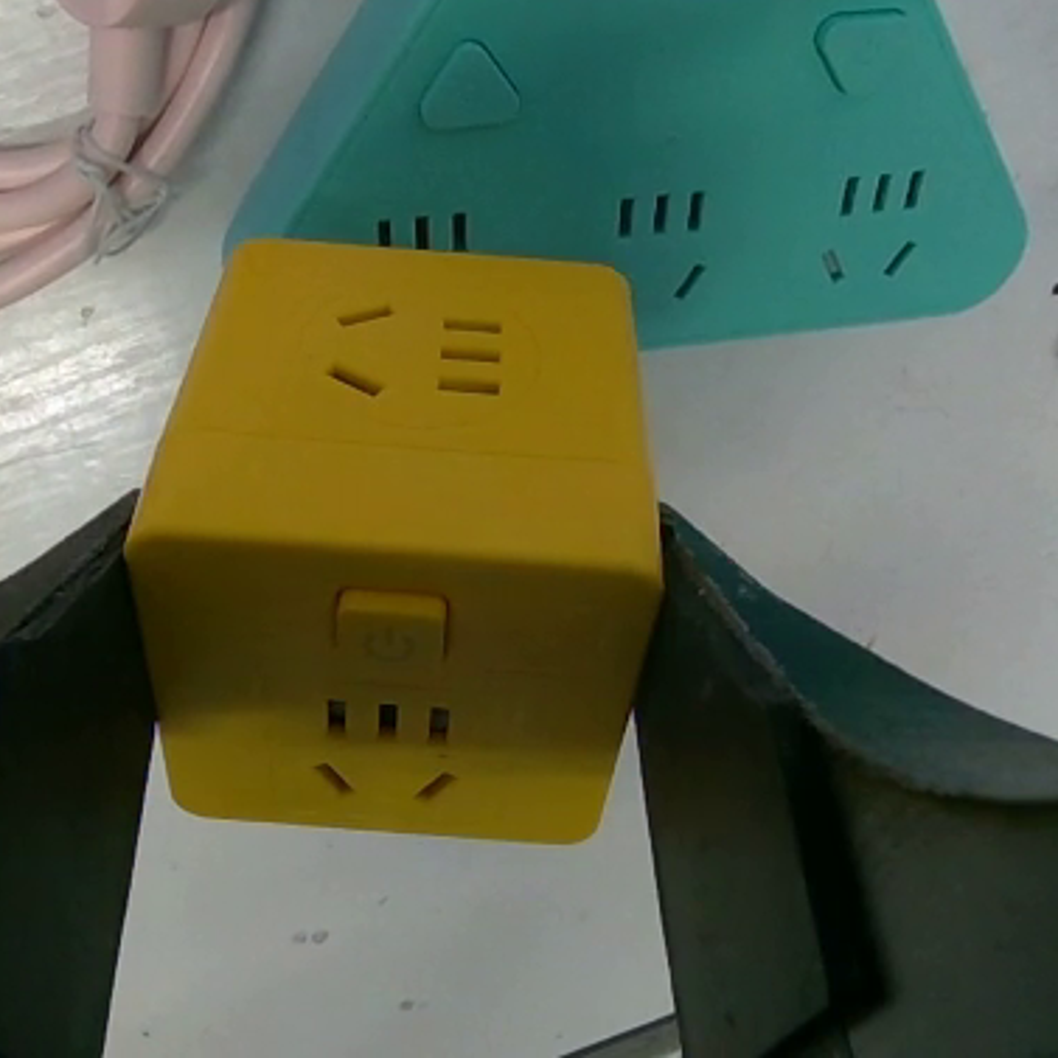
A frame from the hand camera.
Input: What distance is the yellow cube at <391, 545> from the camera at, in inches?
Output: ~4.6 in
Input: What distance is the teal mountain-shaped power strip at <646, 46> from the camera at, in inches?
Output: ~6.8 in
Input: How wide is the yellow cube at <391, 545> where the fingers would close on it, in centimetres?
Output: ~5.6 cm
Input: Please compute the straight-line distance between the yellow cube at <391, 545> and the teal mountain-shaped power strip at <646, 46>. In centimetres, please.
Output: ~9.8 cm
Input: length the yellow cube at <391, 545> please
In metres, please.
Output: ~0.078 m
